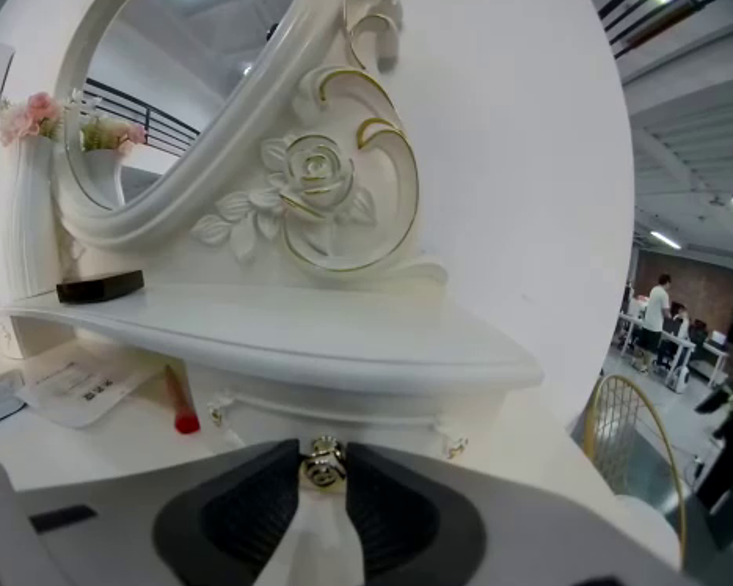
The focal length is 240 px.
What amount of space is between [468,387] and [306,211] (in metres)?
0.17

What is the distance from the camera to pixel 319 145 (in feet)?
0.59

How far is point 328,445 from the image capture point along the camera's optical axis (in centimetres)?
9.6

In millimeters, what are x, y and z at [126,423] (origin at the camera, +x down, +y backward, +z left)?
(96, -110, 186)

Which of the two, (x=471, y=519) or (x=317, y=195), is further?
(x=317, y=195)

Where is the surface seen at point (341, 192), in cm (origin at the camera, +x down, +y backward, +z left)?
(-8.0, -18.4, 1.8)

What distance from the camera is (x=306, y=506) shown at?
9.8 cm

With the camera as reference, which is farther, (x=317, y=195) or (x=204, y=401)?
(x=317, y=195)

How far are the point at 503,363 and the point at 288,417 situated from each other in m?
0.10

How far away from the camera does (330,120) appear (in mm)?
183

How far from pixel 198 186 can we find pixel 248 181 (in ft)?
0.16

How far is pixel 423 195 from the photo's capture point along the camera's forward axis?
19.5 cm

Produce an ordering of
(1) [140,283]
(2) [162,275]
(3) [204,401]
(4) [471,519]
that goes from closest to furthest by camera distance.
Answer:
(4) [471,519]
(3) [204,401]
(1) [140,283]
(2) [162,275]

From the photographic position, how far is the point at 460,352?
96 mm

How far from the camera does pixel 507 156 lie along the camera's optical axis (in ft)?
0.64

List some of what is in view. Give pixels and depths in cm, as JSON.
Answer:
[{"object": "red lipstick", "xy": [181, 407], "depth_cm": 13.8}, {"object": "small drawer", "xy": [355, 404], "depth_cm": 10.1}]

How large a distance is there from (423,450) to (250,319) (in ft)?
0.38

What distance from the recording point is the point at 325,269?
20.5 centimetres
